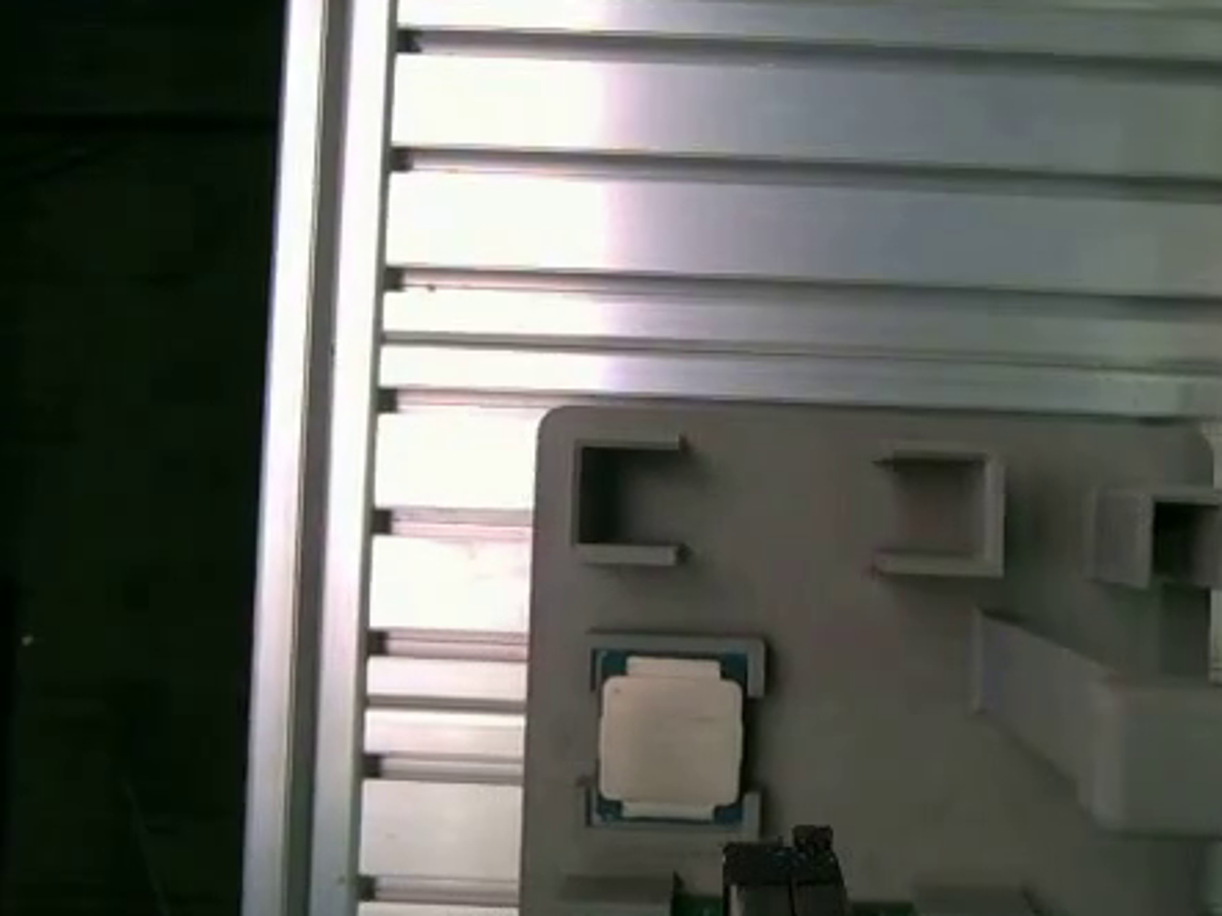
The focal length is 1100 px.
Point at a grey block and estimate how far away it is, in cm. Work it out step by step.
Position in the image: (1148, 746)
Opposite edges: (1083, 804), (1123, 675)
Apparent span = sqrt((1123 - 1083)^2 + (804 - 675)^2) = 135 px
Real span: about 2.8 cm
Distance from the camera = focal length * real span / apparent span = 1100 * 2.8 / 135 = 22.8 cm
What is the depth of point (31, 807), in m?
1.199
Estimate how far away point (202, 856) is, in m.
1.200
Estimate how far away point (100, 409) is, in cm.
121.4
